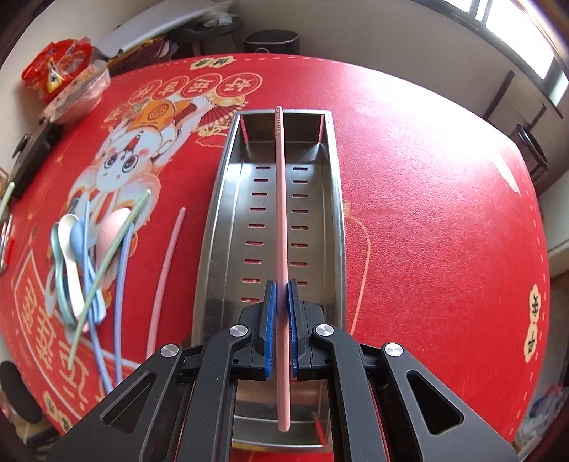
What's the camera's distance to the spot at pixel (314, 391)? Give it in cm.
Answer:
roughly 13.6 centimetres
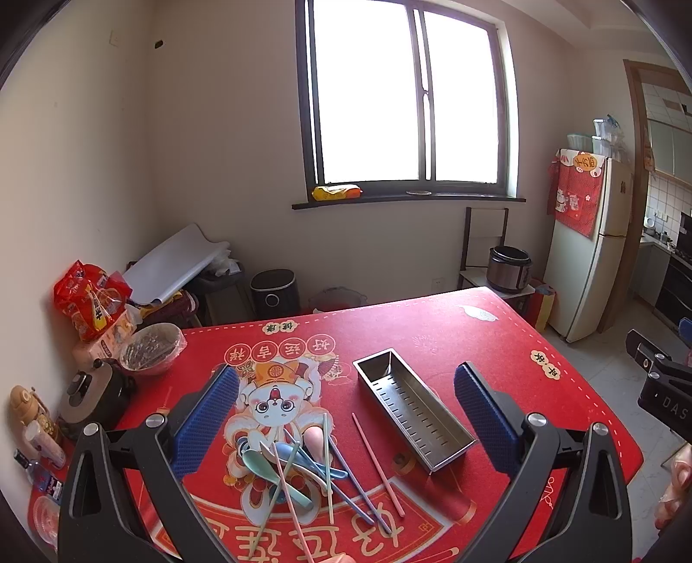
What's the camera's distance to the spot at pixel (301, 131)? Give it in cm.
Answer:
roughly 114.0 centimetres
